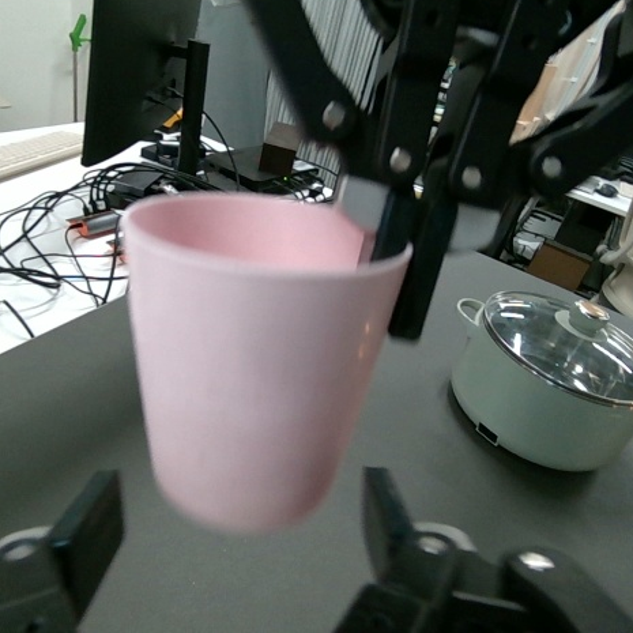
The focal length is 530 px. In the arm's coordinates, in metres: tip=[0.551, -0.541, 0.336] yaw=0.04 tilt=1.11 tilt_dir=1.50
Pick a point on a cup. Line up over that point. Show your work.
Cup: at (252, 375)
Spot straight below the gripper: (243, 511)
Offset right in the picture ≈ -0.007 m
Offset up in the picture ≈ -0.001 m
Picture right, in the arm's axes = (cos(yaw), sin(yaw)) = (cos(0.04), sin(0.04)) = (0.999, 0.040)
Picture up, in the arm's axes = (-sin(yaw), cos(yaw)) = (-0.040, 0.999)
Move = offset right × picture right + offset up × picture up = -0.007 × (0.999, 0.040) + (-0.001) × (-0.040, 0.999) = (-0.007, -0.001) m
New position = tip + move = (0.551, -0.541) + (-0.007, -0.001) = (0.544, -0.542) m
Distance to move = √((-0.007)² + (-0.001)²) = 0.007 m
Lined up before the move (within 0.02 m)? 0.007 < 0.02, so yes
